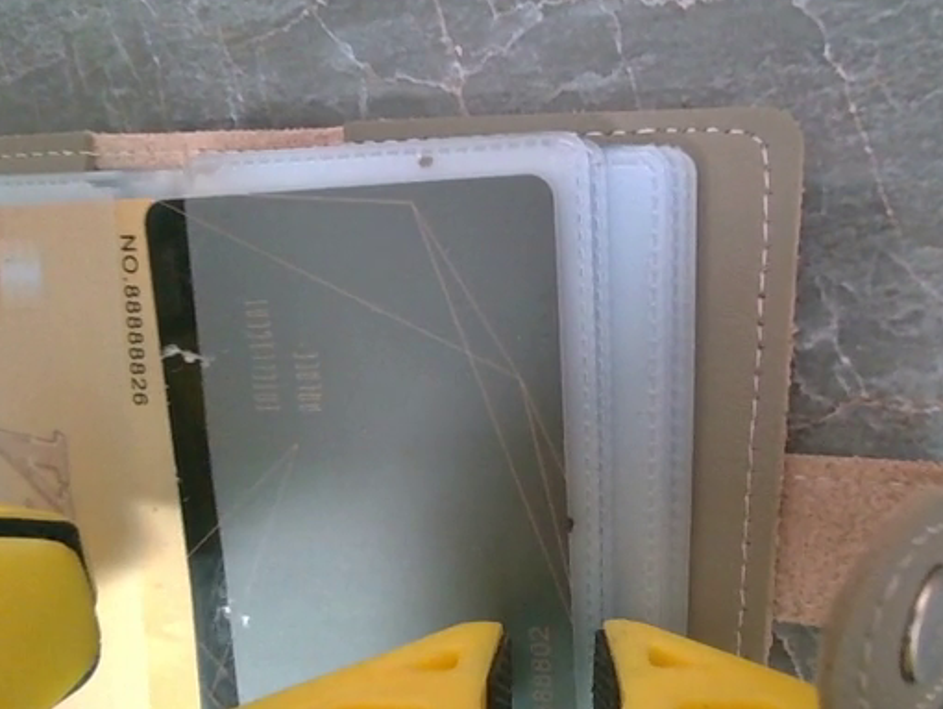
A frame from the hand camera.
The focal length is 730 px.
**right or left: gripper position relative to the open card holder at 738,313 in the photo? Format: JSON**
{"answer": "left"}

**If you use the silver card at 378,461 as a reference, is the open card holder at 738,313 on the left or the right in the photo? Format: JSON**
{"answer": "right"}

**On the screen, to get to the silver card at 378,461, which vertical direction does the open card holder at 738,313 need to take? Format: JSON**
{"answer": "down"}

